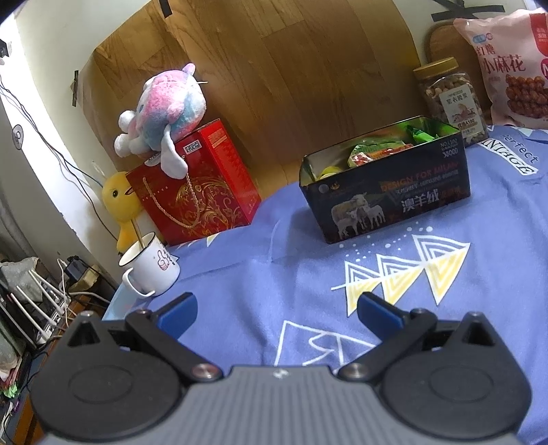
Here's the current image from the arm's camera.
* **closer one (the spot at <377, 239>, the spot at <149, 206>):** the spot at <377, 239>
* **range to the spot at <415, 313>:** 0.08 m
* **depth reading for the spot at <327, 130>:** 0.45 m
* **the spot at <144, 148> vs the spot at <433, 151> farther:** the spot at <144, 148>
